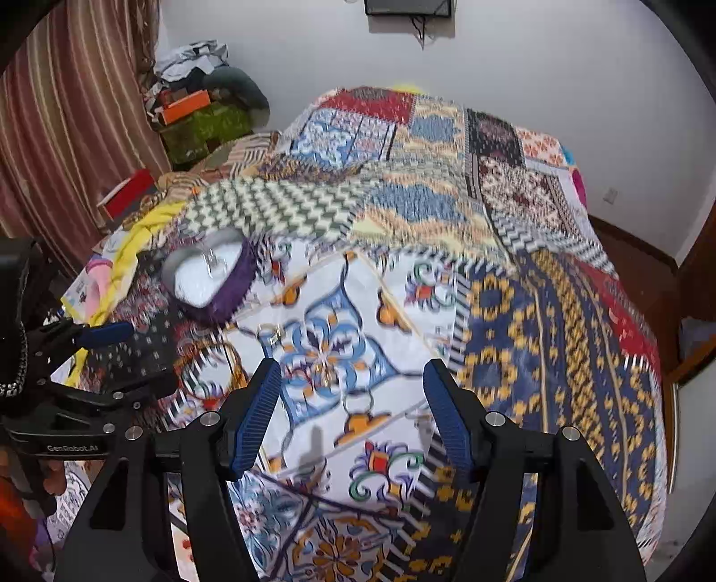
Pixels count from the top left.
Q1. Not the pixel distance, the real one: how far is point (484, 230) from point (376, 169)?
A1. 24.2cm.

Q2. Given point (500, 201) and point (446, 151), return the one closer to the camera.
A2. Point (500, 201).

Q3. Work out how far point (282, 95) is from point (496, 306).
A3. 173.3cm.

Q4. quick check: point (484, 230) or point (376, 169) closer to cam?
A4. Point (484, 230).

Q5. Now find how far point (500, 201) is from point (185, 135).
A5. 163.7cm.

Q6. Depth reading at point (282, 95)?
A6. 131.4cm.

